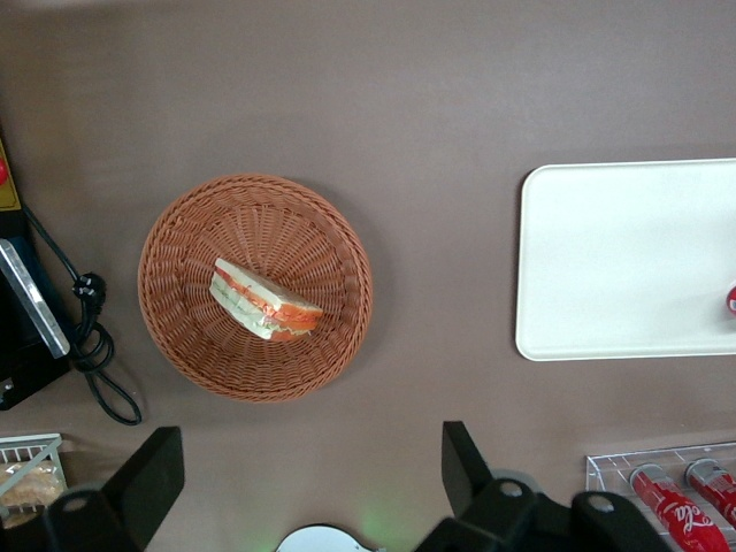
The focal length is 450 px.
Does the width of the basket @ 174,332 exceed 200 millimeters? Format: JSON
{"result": true}

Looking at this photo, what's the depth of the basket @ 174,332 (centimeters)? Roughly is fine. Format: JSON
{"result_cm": 58}

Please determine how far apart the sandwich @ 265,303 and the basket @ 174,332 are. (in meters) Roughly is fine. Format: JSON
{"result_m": 0.17}

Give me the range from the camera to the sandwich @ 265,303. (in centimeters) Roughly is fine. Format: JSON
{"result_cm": 49}

